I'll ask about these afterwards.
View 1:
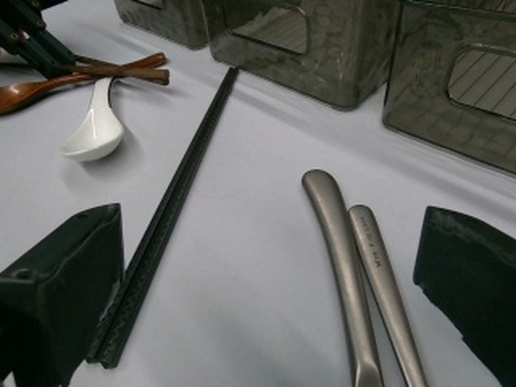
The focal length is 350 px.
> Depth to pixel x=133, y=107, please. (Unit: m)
0.280
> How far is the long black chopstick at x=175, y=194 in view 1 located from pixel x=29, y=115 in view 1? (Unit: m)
0.188
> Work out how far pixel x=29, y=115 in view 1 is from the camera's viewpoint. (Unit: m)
0.292
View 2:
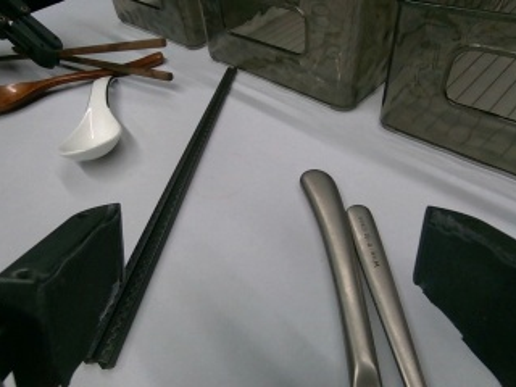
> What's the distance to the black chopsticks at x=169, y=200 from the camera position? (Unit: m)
0.200
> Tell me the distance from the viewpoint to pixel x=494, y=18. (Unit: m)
0.155
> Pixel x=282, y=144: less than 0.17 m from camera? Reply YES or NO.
NO
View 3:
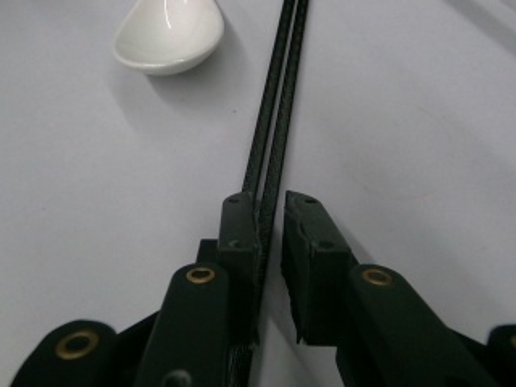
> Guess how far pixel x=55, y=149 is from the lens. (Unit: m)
0.133
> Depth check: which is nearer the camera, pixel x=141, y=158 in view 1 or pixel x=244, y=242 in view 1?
pixel x=244, y=242 in view 1
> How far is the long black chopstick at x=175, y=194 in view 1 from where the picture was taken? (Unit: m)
0.203
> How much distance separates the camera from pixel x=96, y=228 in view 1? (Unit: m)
0.076
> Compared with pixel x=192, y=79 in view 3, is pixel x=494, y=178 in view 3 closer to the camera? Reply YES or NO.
YES
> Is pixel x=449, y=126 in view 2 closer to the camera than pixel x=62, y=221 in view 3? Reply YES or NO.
NO
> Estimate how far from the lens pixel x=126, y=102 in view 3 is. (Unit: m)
0.139
